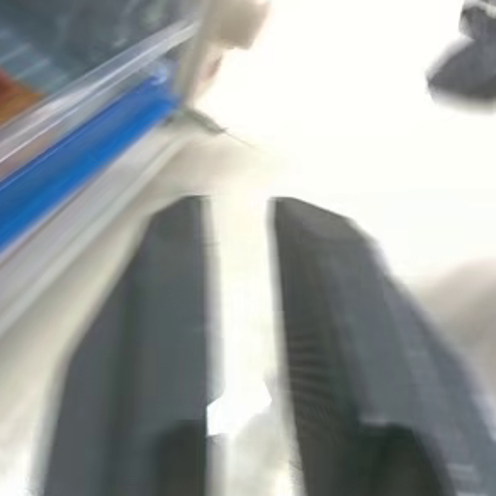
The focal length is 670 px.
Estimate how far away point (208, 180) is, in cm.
35.4
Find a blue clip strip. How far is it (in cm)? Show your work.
Position in the image: (41, 184)
Opposite edges: (21, 168), (54, 209)
Size in pixels = √((54 - 21)² + (209 - 168)²) = 53 px
Real size ≈ 2.0 cm
Distance from the camera = focal length × real size / size in pixels = 670 × 2.0 / 53 = 25.3 cm
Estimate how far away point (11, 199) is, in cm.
24.8
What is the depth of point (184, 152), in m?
0.367
